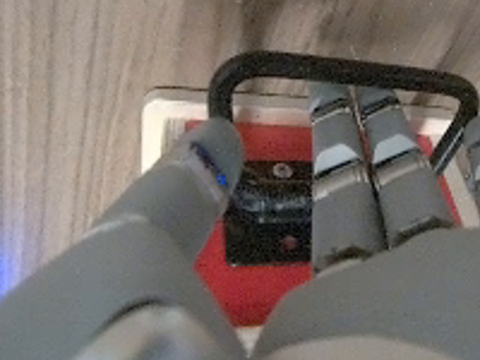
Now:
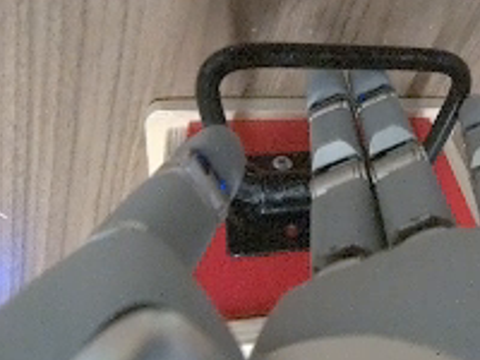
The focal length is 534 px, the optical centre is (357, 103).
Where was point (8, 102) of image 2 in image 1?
out of view
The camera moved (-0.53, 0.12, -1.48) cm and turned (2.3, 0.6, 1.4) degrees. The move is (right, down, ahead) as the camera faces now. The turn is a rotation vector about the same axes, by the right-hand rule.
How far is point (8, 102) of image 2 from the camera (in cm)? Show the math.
Match in image 1: out of view, so can't triangulate
Estimated depth ≈ 21.5 cm
